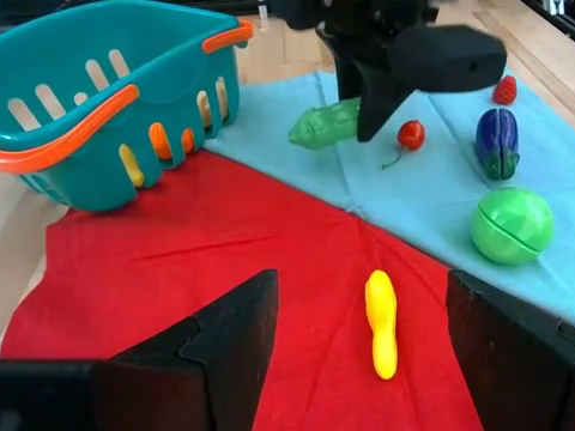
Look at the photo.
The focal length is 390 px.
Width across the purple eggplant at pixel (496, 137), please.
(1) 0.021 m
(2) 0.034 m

2

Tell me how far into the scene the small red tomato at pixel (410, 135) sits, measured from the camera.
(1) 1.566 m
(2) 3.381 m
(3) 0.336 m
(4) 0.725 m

3

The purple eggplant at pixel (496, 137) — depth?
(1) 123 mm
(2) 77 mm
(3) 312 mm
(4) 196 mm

3

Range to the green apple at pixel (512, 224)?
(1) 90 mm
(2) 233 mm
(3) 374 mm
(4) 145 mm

2

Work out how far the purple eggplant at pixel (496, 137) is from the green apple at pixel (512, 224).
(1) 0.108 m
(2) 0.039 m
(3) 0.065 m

1

